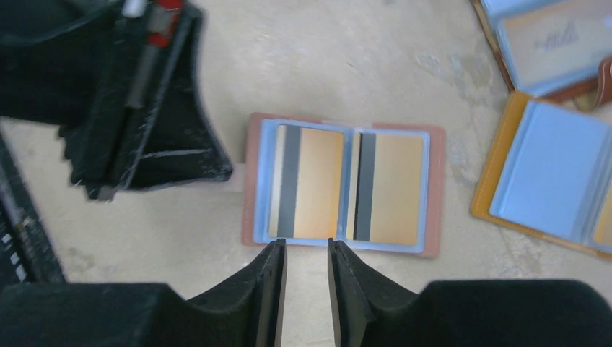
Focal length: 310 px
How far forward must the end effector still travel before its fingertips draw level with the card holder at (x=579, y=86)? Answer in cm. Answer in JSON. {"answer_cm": 14.1}
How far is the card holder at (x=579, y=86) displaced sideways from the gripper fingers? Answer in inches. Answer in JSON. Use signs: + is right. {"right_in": 8.5}
